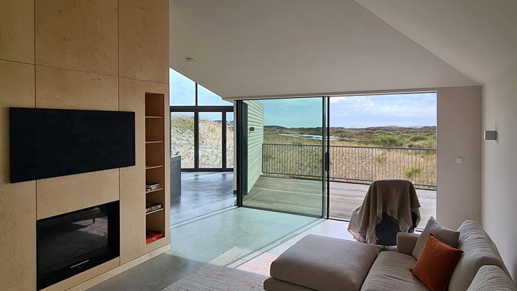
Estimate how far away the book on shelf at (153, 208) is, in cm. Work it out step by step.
Edges: (146, 207), (163, 207)
True span ≈ 21.7 cm
Span in pixels = 163 − 146 = 17 px
Focal length ≈ 330 px
Depth = focal length × true span / span in pixels = 330 × 21.7 / 17 = 421.2 cm
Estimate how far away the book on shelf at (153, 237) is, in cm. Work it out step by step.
Edges: (145, 237), (163, 237)
True span ≈ 22.1 cm
Span in pixels = 163 − 145 = 18 px
Depth = focal length × true span / span in pixels = 330 × 22.1 / 18 = 405.2 cm
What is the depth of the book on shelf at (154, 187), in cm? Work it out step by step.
Edges: (145, 187), (161, 185)
True span ≈ 20.5 cm
Span in pixels = √((161 − 145)² + (187 − 185)²) = 16 px
Depth = focal length × true span / span in pixels = 330 × 20.5 / 16 = 422.8 cm
